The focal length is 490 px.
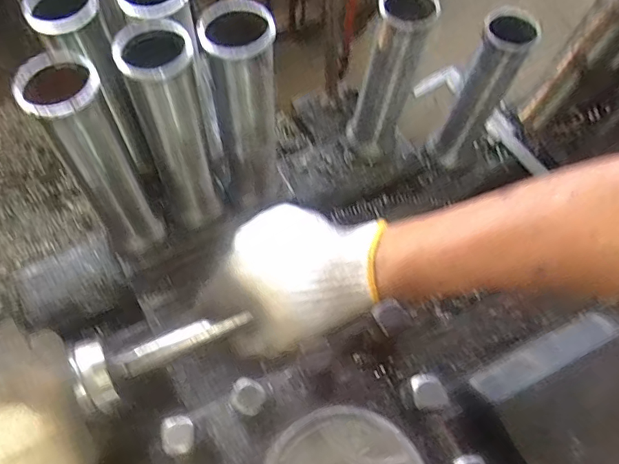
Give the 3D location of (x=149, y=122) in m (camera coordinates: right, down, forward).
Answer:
(-0.117, -0.080, 0.349)

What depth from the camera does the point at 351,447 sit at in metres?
0.24

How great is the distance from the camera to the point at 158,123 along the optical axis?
353 millimetres

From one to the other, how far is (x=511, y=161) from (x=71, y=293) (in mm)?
535

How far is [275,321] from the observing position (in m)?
0.30

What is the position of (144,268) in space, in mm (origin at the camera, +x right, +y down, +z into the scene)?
(-157, 34, 447)

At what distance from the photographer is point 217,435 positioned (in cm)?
27.6

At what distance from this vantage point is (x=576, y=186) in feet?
0.92

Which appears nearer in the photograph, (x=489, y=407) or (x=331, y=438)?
(x=331, y=438)

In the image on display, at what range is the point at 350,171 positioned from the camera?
1.880ft

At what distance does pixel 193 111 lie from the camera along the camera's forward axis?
1.191ft

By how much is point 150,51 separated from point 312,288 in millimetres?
242

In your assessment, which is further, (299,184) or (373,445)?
(299,184)

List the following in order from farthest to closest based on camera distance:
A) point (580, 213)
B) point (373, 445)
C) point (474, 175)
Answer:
point (474, 175), point (580, 213), point (373, 445)

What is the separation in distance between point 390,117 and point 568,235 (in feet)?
0.99

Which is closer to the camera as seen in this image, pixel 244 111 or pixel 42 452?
pixel 42 452

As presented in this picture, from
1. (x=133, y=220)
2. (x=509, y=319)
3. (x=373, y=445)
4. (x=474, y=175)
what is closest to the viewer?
(x=373, y=445)

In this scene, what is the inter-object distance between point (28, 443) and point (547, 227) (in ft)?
1.02

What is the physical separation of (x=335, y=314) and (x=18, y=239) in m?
0.79

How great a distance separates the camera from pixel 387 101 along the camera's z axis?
0.51m

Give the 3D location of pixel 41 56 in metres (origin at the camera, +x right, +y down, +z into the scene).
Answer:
(-0.175, -0.114, 0.307)

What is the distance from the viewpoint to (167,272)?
17.87 inches

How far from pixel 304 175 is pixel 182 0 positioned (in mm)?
260
